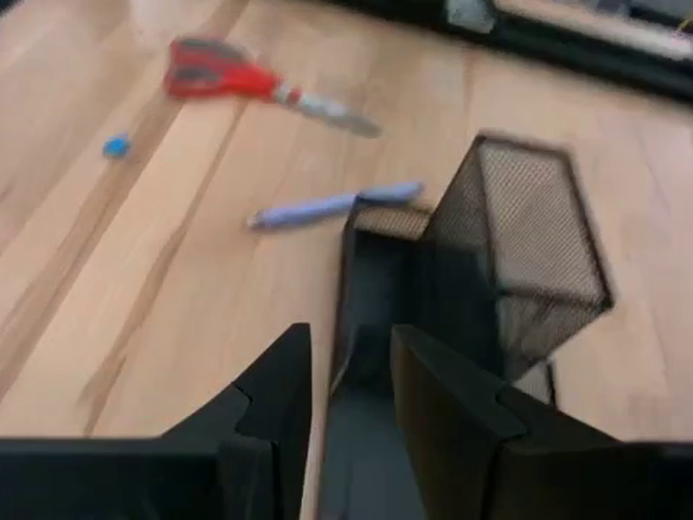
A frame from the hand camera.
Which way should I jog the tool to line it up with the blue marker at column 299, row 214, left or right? left
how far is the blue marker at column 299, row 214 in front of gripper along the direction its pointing about 21 centimetres
